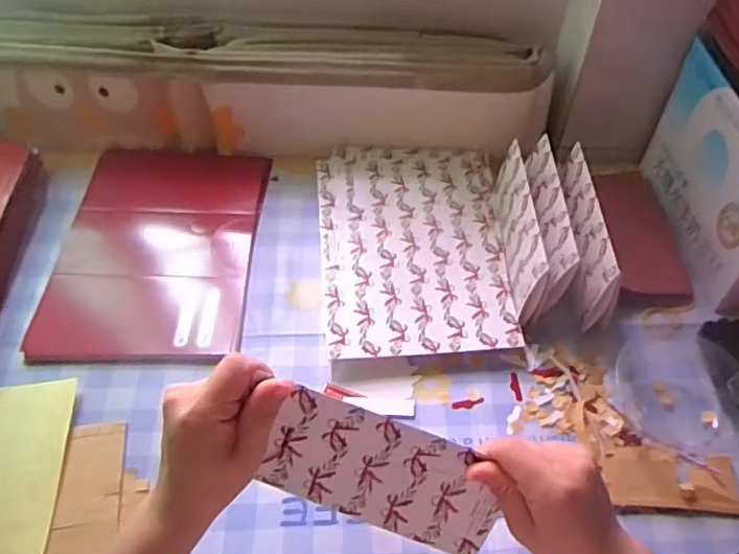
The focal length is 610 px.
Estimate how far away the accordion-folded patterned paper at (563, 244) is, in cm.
58.3
